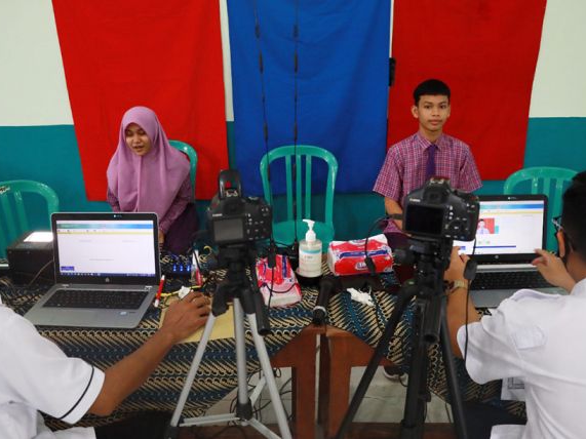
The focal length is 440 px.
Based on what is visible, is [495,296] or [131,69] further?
[131,69]

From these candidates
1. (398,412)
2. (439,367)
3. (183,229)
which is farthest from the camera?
(183,229)

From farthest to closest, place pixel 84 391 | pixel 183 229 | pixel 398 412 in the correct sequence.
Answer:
pixel 183 229
pixel 398 412
pixel 84 391

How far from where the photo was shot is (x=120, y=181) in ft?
8.00

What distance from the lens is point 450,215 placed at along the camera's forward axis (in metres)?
1.02

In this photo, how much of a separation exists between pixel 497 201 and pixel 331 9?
5.26 ft

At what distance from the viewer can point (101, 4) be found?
2.60 metres

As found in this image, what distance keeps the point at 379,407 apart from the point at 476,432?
81 cm

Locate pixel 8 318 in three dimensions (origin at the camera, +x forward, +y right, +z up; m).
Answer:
(0.87, -0.57, -0.20)

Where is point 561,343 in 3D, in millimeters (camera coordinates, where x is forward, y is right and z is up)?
(901, 541, -249)

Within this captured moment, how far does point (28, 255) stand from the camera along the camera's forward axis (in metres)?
1.51

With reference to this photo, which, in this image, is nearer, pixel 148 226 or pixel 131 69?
pixel 148 226

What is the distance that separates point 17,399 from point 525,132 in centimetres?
307

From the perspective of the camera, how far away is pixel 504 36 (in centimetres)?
273

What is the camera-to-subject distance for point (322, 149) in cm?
268

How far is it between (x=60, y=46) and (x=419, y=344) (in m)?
2.80

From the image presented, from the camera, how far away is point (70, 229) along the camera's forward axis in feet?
4.81

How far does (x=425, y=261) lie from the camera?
3.52 ft

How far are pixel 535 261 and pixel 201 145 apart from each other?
2110 mm

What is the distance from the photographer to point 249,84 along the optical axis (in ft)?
8.96

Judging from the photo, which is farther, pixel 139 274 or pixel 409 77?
pixel 409 77

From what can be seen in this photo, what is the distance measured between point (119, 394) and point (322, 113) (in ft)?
6.99

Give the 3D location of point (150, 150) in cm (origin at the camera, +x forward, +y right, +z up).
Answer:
(243, -79, 38)
